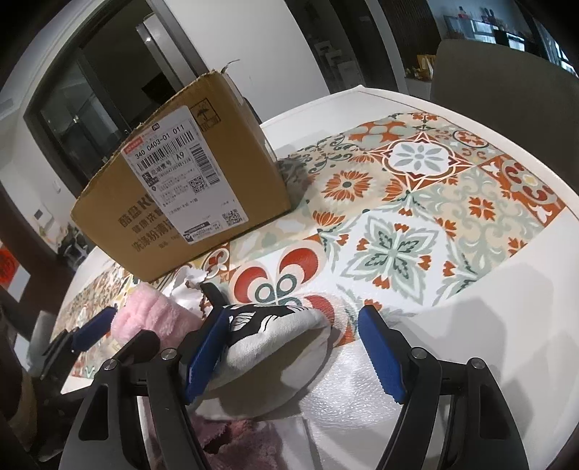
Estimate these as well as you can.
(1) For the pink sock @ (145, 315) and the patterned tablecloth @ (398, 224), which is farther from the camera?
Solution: The patterned tablecloth
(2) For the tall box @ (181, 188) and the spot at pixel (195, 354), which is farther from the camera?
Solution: The tall box @ (181, 188)
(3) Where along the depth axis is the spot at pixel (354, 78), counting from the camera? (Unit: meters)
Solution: 2.452 m
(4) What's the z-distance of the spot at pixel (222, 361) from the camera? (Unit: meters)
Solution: 0.091 m
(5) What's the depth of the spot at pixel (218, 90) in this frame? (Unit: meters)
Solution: 0.125 m
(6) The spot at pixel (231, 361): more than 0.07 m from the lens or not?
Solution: Yes
